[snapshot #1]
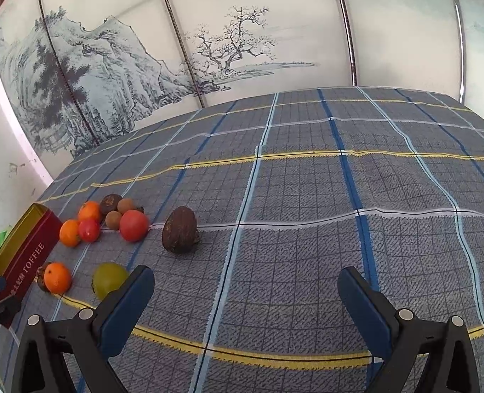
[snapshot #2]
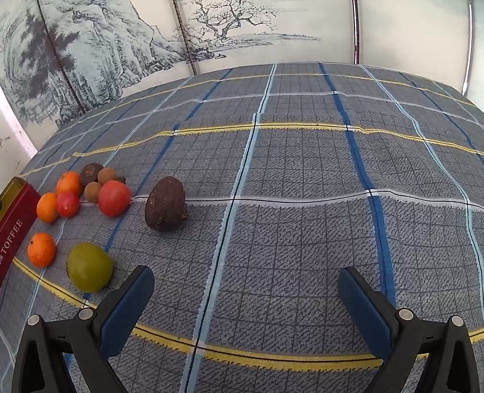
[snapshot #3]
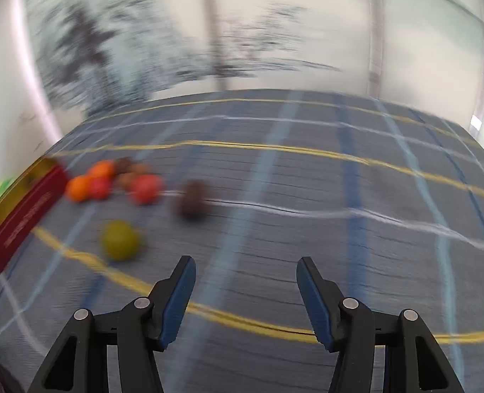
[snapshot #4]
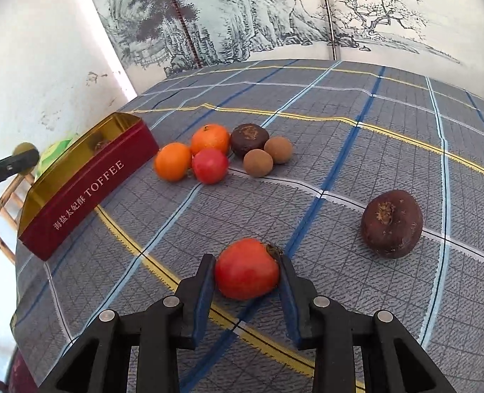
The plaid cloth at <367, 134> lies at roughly 192mm from the camera.
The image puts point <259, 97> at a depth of 307mm.
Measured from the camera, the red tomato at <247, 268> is 102mm away.
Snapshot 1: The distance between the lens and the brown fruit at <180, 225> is 175mm.
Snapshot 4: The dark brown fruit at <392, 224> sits 99mm from the camera.
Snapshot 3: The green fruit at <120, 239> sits 164mm from the camera.
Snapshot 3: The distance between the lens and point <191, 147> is 318mm.
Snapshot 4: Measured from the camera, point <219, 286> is 108mm away.
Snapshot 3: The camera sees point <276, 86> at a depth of 623mm.
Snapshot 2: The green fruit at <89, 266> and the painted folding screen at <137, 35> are 698mm apart.
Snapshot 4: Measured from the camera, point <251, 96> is 318mm away.
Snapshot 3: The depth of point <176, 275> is 91mm.
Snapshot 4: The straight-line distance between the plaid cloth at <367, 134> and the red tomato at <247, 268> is 186mm.
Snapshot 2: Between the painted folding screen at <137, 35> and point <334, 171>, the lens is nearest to point <334, 171>.
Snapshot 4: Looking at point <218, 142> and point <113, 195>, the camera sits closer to point <218, 142>.
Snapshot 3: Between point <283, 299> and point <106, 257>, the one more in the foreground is point <283, 299>.
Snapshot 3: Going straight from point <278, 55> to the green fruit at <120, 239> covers 645mm.
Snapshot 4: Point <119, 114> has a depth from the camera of 330mm.
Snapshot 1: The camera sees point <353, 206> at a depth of 176mm.
